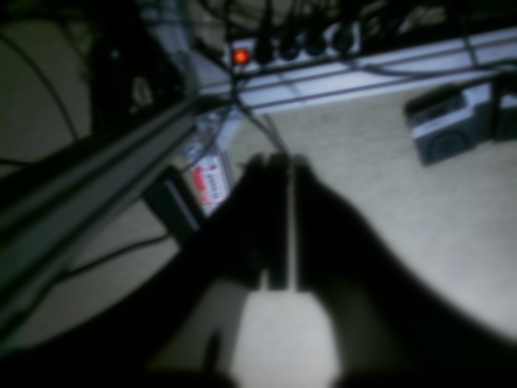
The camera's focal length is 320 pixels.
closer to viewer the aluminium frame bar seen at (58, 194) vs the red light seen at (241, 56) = the aluminium frame bar
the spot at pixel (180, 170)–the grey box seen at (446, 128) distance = 526 millimeters
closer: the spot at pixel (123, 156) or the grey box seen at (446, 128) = the spot at pixel (123, 156)
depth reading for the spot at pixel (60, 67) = 768 millimeters
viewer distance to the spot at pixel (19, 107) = 836 millimeters
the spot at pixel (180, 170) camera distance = 667 millimeters
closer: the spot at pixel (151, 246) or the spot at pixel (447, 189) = the spot at pixel (447, 189)
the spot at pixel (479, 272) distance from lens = 749 millimeters
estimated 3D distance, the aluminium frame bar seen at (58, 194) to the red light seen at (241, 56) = 424 millimeters
